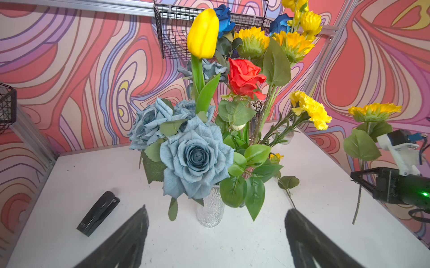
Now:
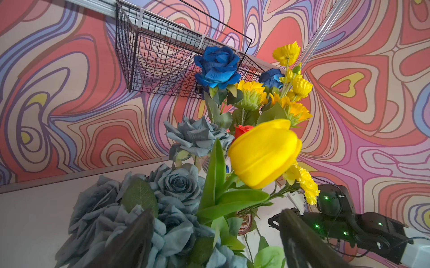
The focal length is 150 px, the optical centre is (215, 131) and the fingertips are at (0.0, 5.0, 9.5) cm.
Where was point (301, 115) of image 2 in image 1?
[300, 45]
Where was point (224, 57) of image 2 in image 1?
[219, 12]
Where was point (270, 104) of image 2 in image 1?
[270, 44]
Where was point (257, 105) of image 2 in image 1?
[261, 50]
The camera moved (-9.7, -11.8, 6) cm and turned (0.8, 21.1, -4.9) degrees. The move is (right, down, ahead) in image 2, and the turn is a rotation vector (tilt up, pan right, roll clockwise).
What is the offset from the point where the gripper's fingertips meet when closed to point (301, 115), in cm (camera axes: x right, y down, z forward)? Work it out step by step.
Same point in image 1: (300, 45)
Lens distortion: small
Corrected for the turn = (300, 45) rotated by (-0.8, -21.1, 4.9) degrees = (243, 63)
Disparity in x = 243 − 301 = -58 px
Pixels from centre = 243 − 215 = 28 px
Depth = (focal length × move right − pixels from centre × move ahead) ÷ disparity = (150 × (-9.7) − 28 × 6) ÷ (-58) = (-1455 − 168) ÷ (-58) = -1623 ÷ (-58) = 28.0 cm
Right of the camera ≈ 15.8 cm
Down from the camera ≈ -2.8 cm
Offset = (right, down, depth) − fingertips = (15.8, -2.8, 28.0) − (0.0, 5.0, 9.5) = (15.8, -7.8, 18.5) cm
If I closed now, would that point be between the fingertips? no
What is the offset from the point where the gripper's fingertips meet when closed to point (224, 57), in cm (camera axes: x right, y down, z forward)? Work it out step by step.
Same point in image 1: (219, 12)
Lens distortion: small
Corrected for the turn = (219, 12) rotated by (-0.8, -21.1, 4.9) degrees = (173, 8)
Disparity in x = 173 − 224 = -51 px
Pixels from centre = 173 − 215 = -42 px
Depth = (focal length × move right − pixels from centre × move ahead) ÷ disparity = (150 × (-9.7) − (-42) × 6) ÷ (-51) = (-1455 − (-252)) ÷ (-51) = -1203 ÷ (-51) = 23.6 cm
Right of the camera ≈ 1.4 cm
Down from the camera ≈ -11.0 cm
Offset = (right, down, depth) − fingertips = (1.4, -11.0, 23.6) − (0.0, 5.0, 9.5) = (1.4, -16.0, 14.1) cm
If I closed now, would that point be between the fingertips? no
